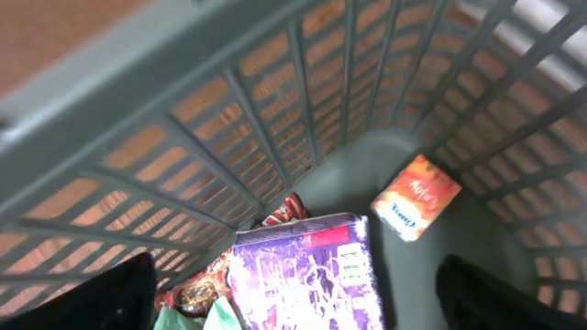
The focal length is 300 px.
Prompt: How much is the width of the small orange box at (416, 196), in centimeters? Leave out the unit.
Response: 5.5

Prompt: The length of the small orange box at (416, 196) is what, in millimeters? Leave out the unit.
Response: 80

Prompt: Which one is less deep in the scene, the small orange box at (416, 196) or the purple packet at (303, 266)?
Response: purple packet

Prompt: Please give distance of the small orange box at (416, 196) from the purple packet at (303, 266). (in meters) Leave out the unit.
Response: 0.139

